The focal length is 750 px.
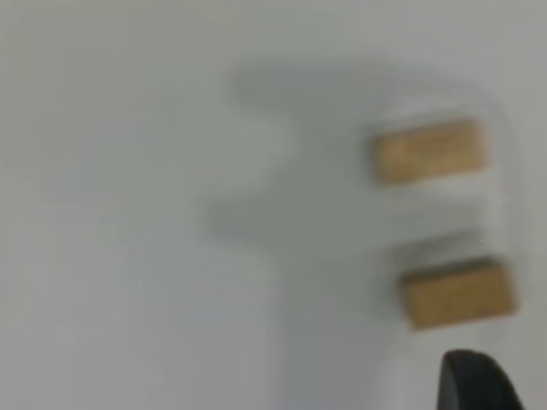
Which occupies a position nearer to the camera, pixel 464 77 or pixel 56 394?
pixel 464 77

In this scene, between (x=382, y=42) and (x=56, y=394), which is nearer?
(x=382, y=42)

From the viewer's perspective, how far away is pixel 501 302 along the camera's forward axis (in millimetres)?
419

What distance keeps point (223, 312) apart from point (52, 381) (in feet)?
0.412

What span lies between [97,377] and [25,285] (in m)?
0.077

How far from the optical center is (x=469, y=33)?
0.443m

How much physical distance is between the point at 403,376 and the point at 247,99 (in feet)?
0.644

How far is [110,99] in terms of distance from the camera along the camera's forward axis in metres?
0.475

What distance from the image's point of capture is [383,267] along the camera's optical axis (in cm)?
45.9

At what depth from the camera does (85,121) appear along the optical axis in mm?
478

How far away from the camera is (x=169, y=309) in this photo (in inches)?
18.87

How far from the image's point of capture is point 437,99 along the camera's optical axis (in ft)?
1.470

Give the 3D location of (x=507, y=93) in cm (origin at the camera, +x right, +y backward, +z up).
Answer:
(13.6, -44.2, 6.5)

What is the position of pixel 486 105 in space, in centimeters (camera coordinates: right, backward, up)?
(12.5, -44.4, 5.8)

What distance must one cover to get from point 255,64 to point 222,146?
54 millimetres

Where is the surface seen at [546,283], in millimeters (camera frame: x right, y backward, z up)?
(162, -446, -47)

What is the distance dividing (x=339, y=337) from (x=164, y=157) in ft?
0.517

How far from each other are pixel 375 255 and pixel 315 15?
14.9cm

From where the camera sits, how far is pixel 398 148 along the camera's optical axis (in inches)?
17.31

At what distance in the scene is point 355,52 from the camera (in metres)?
0.452
